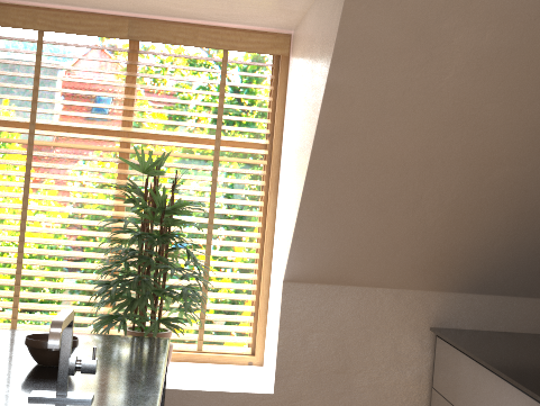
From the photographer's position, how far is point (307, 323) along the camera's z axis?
13.6 ft

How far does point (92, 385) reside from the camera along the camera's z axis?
266 cm

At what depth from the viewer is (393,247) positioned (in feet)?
12.9

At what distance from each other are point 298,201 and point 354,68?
2.52ft

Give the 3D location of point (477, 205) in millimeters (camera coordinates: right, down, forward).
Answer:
(786, 9, 3717)

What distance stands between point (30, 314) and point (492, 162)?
2272mm

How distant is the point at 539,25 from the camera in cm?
301

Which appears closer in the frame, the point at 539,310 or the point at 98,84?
the point at 539,310

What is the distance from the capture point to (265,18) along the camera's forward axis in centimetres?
434

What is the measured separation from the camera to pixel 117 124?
4734 mm

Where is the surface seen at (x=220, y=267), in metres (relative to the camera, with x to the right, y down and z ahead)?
(-0.22, 0.29, 4.65)

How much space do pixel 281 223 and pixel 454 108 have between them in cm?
132

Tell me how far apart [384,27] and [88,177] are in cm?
211

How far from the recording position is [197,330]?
4647 millimetres

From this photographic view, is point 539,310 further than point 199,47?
No

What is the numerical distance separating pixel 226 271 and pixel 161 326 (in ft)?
1.32

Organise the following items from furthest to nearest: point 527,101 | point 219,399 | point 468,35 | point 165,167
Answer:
point 165,167 → point 219,399 → point 527,101 → point 468,35

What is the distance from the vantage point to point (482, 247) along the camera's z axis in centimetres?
393

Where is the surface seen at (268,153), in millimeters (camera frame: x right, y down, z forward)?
(-4, -236, 4760)

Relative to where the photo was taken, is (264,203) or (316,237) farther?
(264,203)

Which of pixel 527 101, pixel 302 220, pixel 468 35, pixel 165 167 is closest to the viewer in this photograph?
pixel 468 35

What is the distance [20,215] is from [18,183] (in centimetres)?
14

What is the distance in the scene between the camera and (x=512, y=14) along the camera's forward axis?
298cm
